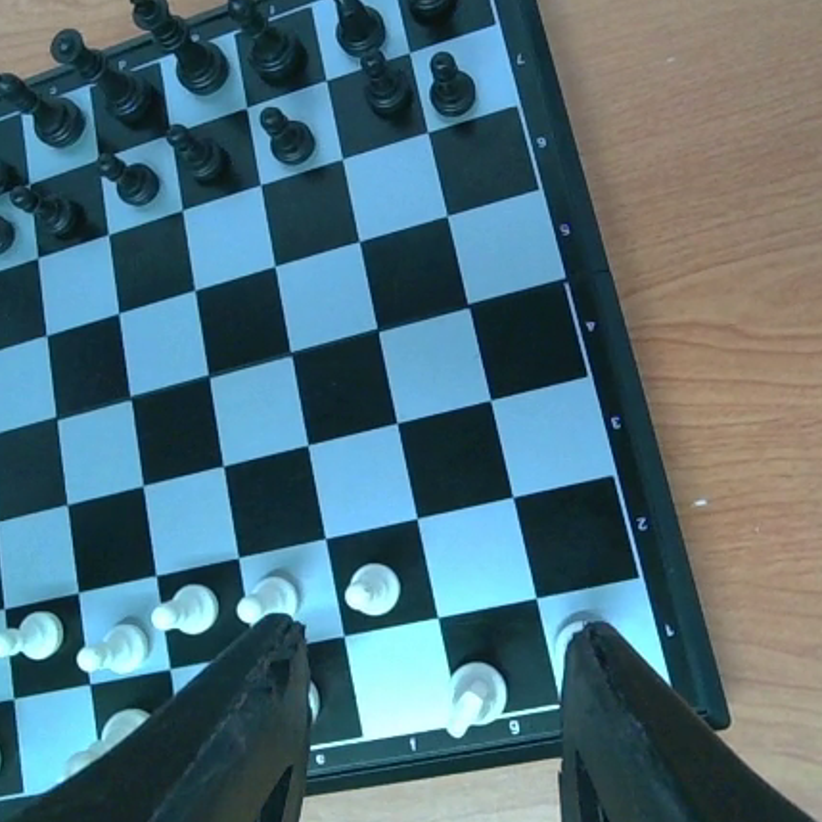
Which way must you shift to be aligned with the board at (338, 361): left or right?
left

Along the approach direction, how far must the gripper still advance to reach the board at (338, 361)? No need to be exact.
about 160 millimeters

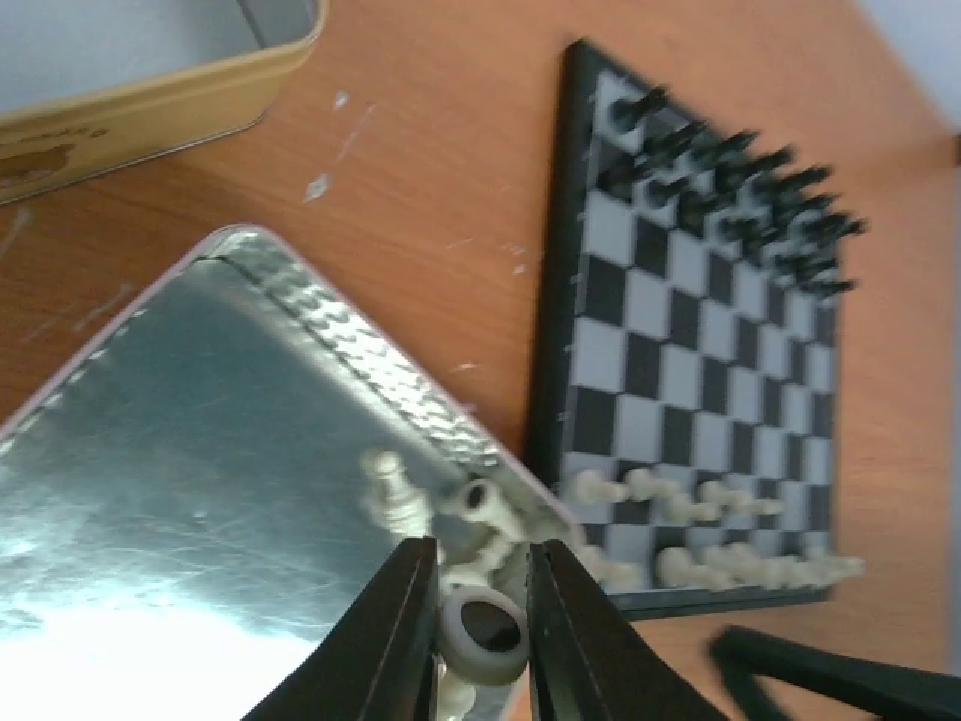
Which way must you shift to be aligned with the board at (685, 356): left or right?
right

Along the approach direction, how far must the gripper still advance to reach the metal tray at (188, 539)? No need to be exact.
about 75 millimeters

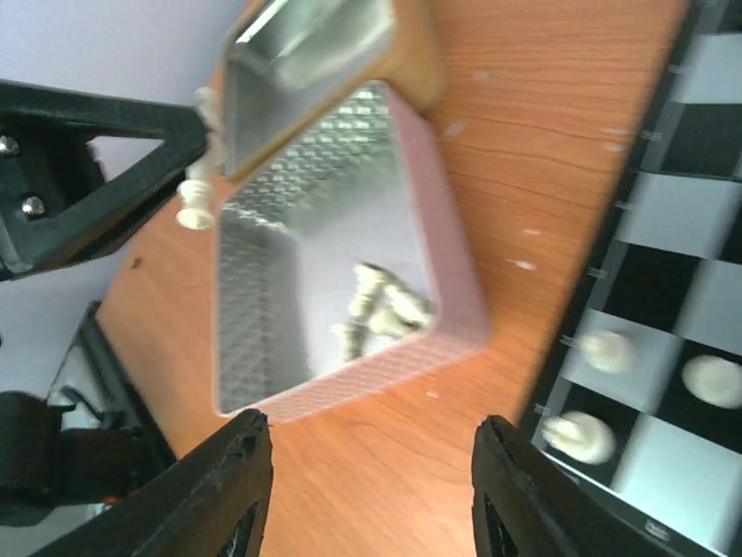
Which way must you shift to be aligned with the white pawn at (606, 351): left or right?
right

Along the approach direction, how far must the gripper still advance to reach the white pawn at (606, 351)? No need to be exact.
about 76 millimeters

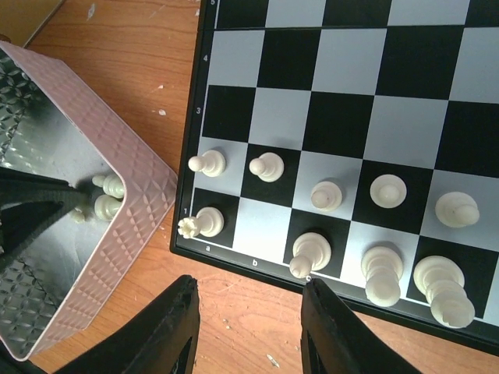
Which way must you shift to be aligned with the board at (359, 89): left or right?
right

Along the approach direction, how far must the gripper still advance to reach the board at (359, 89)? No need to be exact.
about 87 millimeters

